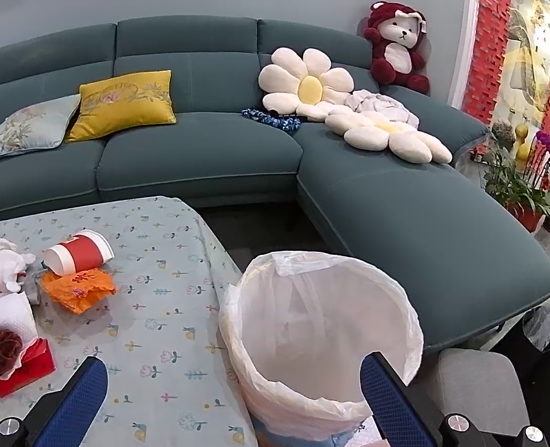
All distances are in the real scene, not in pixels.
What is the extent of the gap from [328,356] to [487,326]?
426mm

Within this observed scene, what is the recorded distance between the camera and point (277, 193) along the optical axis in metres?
1.142

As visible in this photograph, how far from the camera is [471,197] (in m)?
0.908

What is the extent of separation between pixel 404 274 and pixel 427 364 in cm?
21.5

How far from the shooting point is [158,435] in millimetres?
236

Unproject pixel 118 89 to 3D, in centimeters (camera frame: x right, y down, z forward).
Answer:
(-61.1, -57.4, 108.8)

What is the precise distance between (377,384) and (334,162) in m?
0.941

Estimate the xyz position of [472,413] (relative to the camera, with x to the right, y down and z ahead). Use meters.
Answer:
(0.416, 0.353, 0.452)

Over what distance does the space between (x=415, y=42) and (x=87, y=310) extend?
2.097 m

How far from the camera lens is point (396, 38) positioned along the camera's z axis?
1.566 meters

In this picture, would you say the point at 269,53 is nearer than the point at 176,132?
No

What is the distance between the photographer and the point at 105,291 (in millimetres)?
337

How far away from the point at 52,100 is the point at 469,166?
2.309m

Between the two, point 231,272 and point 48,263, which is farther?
point 231,272

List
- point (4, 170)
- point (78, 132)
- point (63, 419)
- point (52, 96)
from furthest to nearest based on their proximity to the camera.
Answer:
point (52, 96) > point (78, 132) > point (4, 170) > point (63, 419)

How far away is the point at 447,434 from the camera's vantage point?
60mm

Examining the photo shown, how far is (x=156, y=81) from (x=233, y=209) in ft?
2.221

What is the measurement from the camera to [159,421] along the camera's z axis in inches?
9.83

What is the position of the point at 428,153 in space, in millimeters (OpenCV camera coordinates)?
(530, -255, 973)

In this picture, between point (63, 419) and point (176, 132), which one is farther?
point (176, 132)

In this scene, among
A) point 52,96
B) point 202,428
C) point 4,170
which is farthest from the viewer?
point 52,96

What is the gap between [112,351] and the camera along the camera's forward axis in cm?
30.7

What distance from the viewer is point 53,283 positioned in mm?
321
